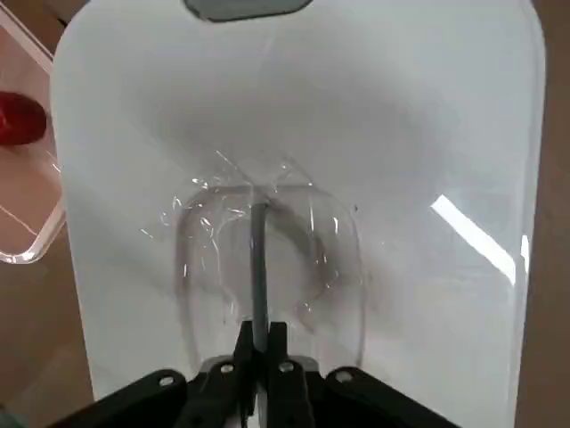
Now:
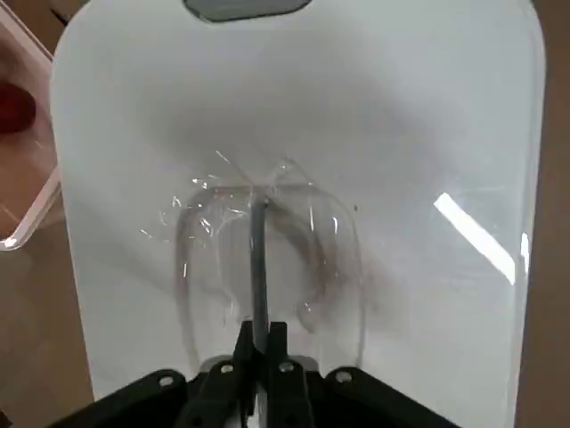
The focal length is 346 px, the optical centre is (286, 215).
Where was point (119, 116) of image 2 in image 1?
[142, 133]
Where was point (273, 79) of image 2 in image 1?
[303, 87]
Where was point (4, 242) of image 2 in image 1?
[23, 256]
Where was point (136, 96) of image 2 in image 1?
[158, 111]
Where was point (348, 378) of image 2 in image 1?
on the gripper
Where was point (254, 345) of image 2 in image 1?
on the gripper
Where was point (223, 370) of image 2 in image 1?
on the gripper
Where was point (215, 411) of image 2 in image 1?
on the gripper
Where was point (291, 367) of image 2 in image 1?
on the gripper
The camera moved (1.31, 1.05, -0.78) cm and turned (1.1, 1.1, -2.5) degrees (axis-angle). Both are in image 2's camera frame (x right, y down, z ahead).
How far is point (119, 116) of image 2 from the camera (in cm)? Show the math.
Same point in image 1: (142, 133)
Lens distortion: small
Without the rotation = (142, 133) rotated by (-1.1, -1.1, 2.5) degrees = (138, 133)
Shift in x = 138 - 119 = 19 px
Pixels from centre = 138 - 286 = -148 px
Depth = (focal length * move right - pixels from centre * move ahead) / shift = (346 * 1.31 - (-148) * (-0.78)) / 19 = (453.26 - 115.44) / 19 = 337.82 / 19 = 17.8 cm
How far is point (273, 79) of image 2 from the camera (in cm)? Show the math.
Same point in image 1: (303, 87)
Lens distortion: small
Without the rotation = (303, 87) rotated by (-1.1, -1.1, 2.5) degrees = (302, 95)
Shift in x = 302 - 273 = 29 px
Pixels from centre = 302 - 286 = 16 px
Depth = (focal length * move right - pixels from centre * move ahead) / shift = (346 * 1.31 - 16 * (-0.78)) / 29 = (453.26 - (-12.48)) / 29 = 465.74 / 29 = 16.1 cm
